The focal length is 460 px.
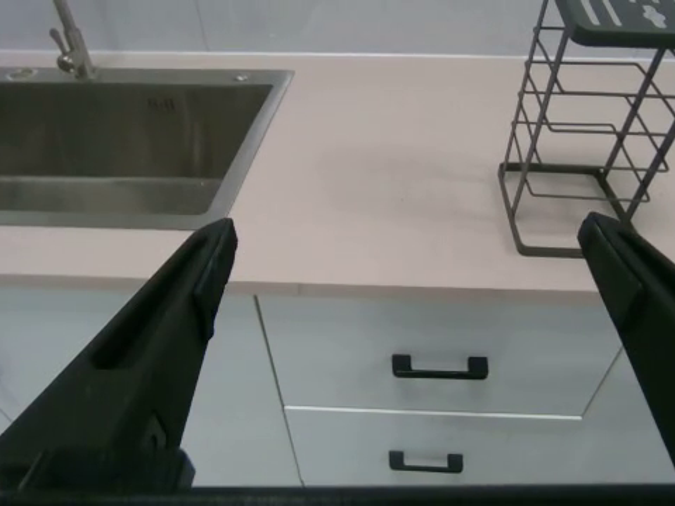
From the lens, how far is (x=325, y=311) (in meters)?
0.445

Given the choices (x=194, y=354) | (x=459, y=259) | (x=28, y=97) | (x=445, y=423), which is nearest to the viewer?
(x=194, y=354)

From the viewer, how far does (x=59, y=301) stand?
469mm

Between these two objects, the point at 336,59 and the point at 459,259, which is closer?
the point at 459,259

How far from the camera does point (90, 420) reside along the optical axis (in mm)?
70

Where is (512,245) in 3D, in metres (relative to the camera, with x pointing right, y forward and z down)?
(0.172, 0.438, -0.007)

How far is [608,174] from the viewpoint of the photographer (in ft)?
1.718

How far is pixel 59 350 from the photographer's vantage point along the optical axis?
53.2cm

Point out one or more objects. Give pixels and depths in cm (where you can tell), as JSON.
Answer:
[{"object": "rack", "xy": [620, 127]}, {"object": "sink", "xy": [97, 141], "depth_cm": 81.5}]

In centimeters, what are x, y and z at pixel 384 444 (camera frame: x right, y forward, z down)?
(6.5, 63.1, 26.8)

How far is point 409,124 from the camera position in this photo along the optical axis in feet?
2.080

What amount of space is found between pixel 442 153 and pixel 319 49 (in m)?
0.399

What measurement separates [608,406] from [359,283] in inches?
14.25

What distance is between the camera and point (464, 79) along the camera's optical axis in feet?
2.471

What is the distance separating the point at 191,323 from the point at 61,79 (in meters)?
0.844

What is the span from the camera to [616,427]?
1.815ft

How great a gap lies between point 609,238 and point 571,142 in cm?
55.2

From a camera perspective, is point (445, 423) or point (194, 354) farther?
point (445, 423)
